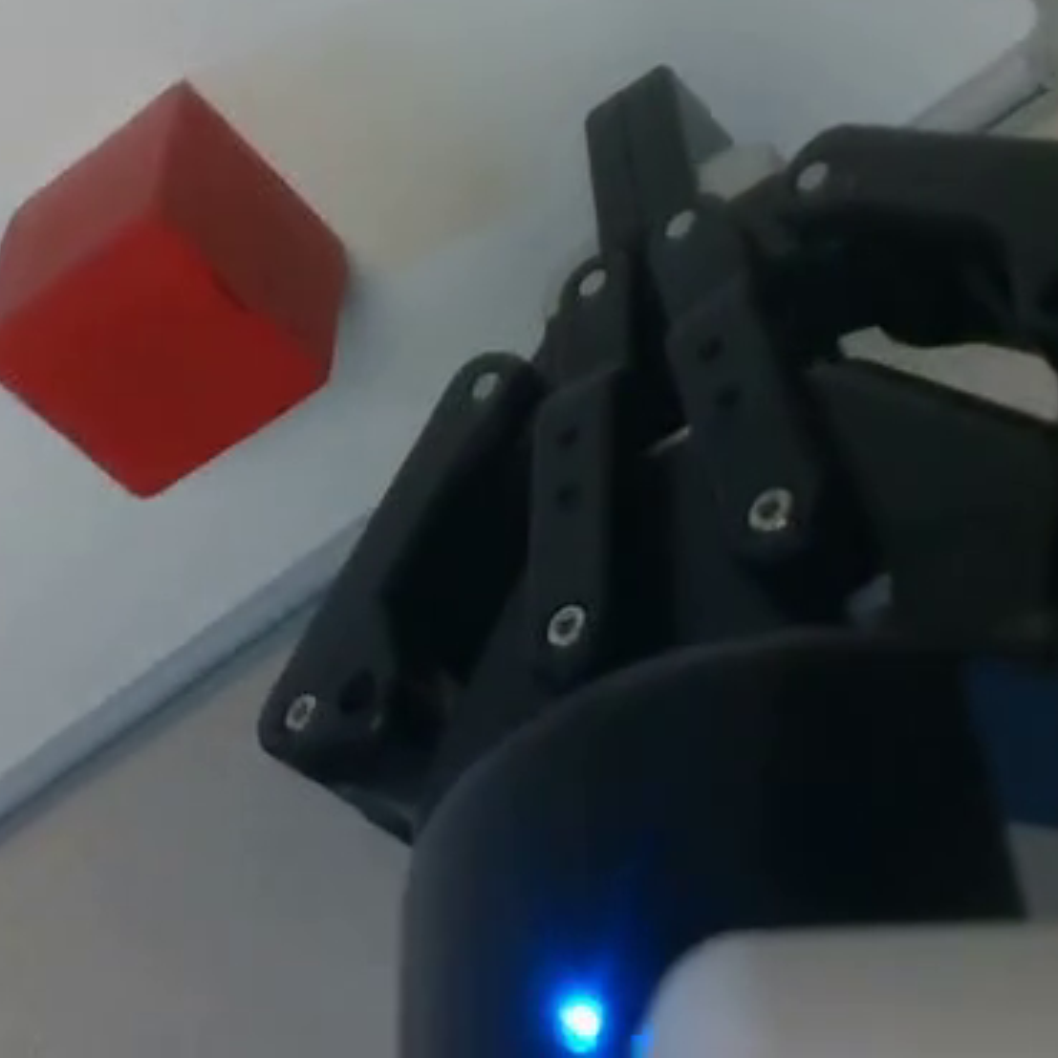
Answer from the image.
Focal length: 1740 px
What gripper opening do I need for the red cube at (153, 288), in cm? 6.8 centimeters
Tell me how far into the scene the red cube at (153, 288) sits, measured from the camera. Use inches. 12.2 inches
